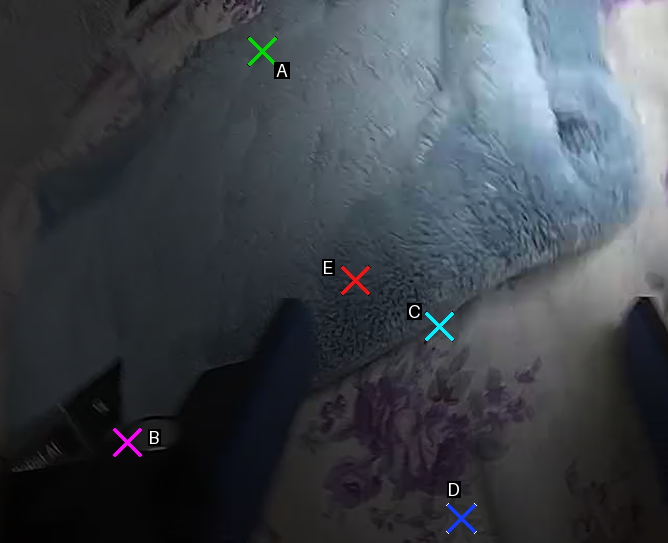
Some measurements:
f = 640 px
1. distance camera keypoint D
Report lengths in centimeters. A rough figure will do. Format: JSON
{"answer_cm": 13}
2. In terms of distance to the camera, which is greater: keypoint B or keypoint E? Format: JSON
{"answer": "keypoint E"}
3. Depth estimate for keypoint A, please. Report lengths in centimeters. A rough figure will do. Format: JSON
{"answer_cm": 27}
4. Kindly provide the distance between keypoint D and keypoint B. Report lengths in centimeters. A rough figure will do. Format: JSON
{"answer_cm": 7}
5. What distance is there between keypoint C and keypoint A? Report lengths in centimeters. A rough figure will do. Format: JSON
{"answer_cm": 17}
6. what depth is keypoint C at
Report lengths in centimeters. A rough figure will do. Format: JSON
{"answer_cm": 16}
